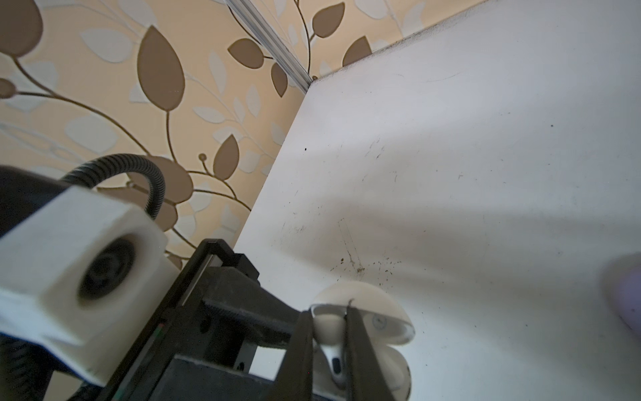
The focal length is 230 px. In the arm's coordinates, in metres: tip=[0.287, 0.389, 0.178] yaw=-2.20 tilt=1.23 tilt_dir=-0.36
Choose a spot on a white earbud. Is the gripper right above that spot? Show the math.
White earbud: at (333, 362)
Spot straight below the gripper: (325, 323)
Offset right in the image ~ -0.001 m
Offset up in the image ~ -0.013 m
Image right, in the arm's axes = (cos(yaw), sin(yaw)) = (cos(-2.20), sin(-2.20)) = (-0.589, -0.808)
Image up, in the arm's axes = (-sin(yaw), cos(yaw)) = (0.808, -0.589)
Move = offset right * image right + offset up * image up = -0.001 * (-0.589, -0.808) + (-0.013) * (0.808, -0.589) = (-0.010, 0.008) m
New position = tip + move = (0.287, 0.389) + (-0.010, 0.008) = (0.277, 0.397) m
Length of the move = sqrt((-0.010)**2 + 0.008**2) = 0.013 m
Lined up (within 0.02 m)? 0.013 < 0.02, so yes
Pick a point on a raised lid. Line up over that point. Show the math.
Raised lid: at (364, 299)
Spot straight below the gripper: (325, 323)
Offset right in the image ~ 0.014 m
Offset up in the image ~ 0.008 m
Image right, in the arm's axes = (cos(yaw), sin(yaw)) = (cos(-2.20), sin(-2.20)) = (-0.589, -0.808)
Image up, in the arm's axes = (-sin(yaw), cos(yaw)) = (0.808, -0.589)
Move = offset right * image right + offset up * image up = 0.014 * (-0.589, -0.808) + 0.008 * (0.808, -0.589) = (-0.002, -0.016) m
New position = tip + move = (0.287, 0.389) + (-0.002, -0.016) = (0.285, 0.373) m
Length of the move = sqrt((-0.002)**2 + (-0.016)**2) = 0.016 m
Lined up already (within 0.02 m)? 0.016 < 0.02, so yes
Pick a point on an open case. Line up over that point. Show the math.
Open case: at (393, 368)
Spot straight below the gripper: (325, 323)
Offset right in the image ~ 0.016 m
Offset up in the image ~ -0.015 m
Image right, in the arm's axes = (cos(yaw), sin(yaw)) = (cos(-2.20), sin(-2.20)) = (-0.589, -0.808)
Image up, in the arm's axes = (-sin(yaw), cos(yaw)) = (0.808, -0.589)
Move = offset right * image right + offset up * image up = 0.016 * (-0.589, -0.808) + (-0.015) * (0.808, -0.589) = (-0.022, -0.004) m
New position = tip + move = (0.287, 0.389) + (-0.022, -0.004) = (0.265, 0.385) m
Length of the move = sqrt((-0.022)**2 + (-0.004)**2) = 0.022 m
Lined up already (within 0.02 m)? 0.022 >= 0.02, so no
